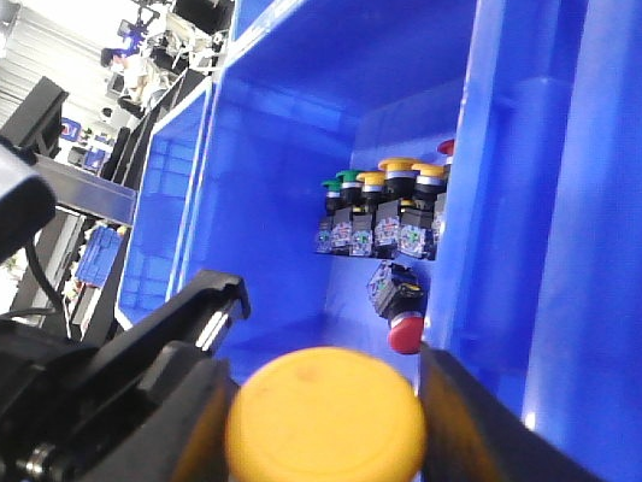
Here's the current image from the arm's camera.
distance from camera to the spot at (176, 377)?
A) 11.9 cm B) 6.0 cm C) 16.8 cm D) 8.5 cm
C
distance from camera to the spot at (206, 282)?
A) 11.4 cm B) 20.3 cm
B
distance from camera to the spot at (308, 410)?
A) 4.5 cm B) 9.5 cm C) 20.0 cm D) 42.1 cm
B
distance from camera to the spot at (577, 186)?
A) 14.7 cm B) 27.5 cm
A
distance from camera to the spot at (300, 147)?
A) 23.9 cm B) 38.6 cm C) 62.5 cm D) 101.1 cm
C
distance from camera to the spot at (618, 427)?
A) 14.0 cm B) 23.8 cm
A
